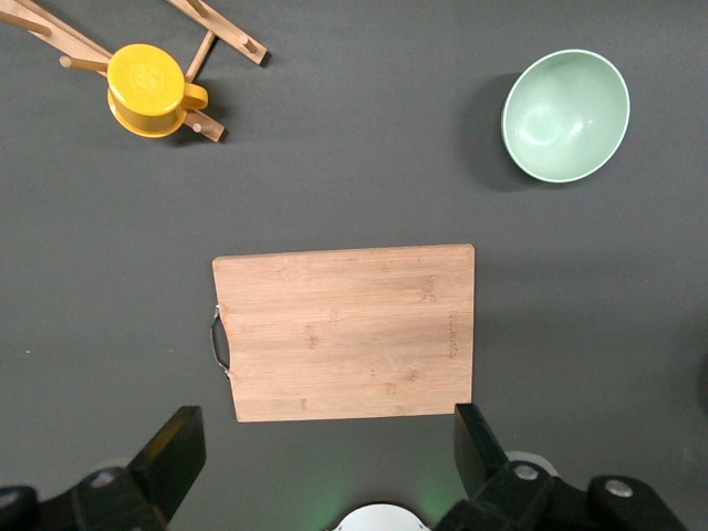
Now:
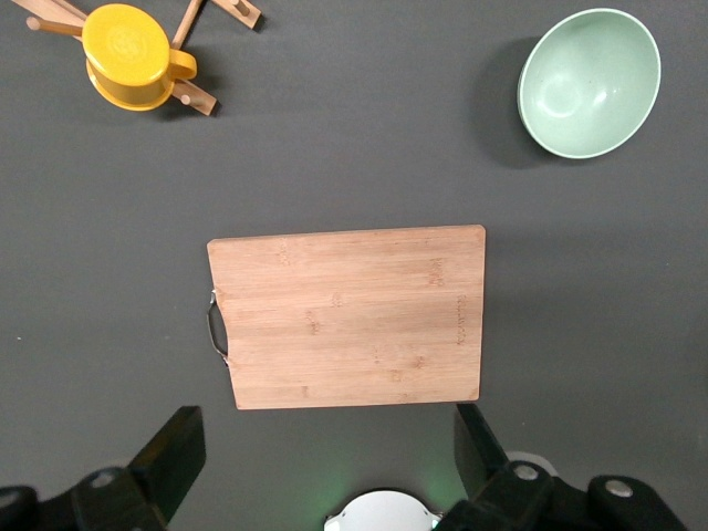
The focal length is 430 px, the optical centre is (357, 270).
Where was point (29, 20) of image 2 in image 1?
[62, 59]
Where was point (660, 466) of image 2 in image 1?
[649, 479]
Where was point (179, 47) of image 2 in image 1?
[191, 80]
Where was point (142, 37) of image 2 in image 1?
[160, 72]
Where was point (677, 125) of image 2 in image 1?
[649, 153]
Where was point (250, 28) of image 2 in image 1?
[257, 63]
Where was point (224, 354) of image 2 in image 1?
[225, 367]
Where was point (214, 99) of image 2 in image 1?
[222, 127]
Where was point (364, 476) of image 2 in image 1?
[360, 489]
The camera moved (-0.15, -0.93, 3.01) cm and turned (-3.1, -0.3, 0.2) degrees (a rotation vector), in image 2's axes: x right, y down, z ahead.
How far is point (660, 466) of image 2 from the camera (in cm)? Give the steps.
Match in image 1: (649, 479)
Lens distortion: small
Without the rotation = (649, 479) rotated by (3.1, 0.3, -0.2) degrees = (646, 451)
Parallax in y = 451 - 466 = -15 px
Pixels from centre = 451 - 270 = 181 px
Depth = (focal length * move down - pixels from centre * move ahead) / parallax = (430 * (-0.93) - 181 * 3.01) / (-15) = (-399.9 - 544.81) / (-15) = -944.71 / (-15) = 63.0 cm
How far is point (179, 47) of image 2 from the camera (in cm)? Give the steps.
Match in image 1: (191, 80)
Lens distortion: small
Without the rotation = (191, 80) rotated by (3.1, 0.3, -0.2) degrees = (189, 53)
Parallax in x = 189 - 179 = 10 px
Pixels from centre = 189 - 357 = -168 px
Depth = (focal length * move right - pixels from centre * move ahead) / parallax = (430 * (-0.15) - (-168) * 3.01) / 10 = (-64.5 - (-505.68)) / 10 = 441.18 / 10 = 44.1 cm
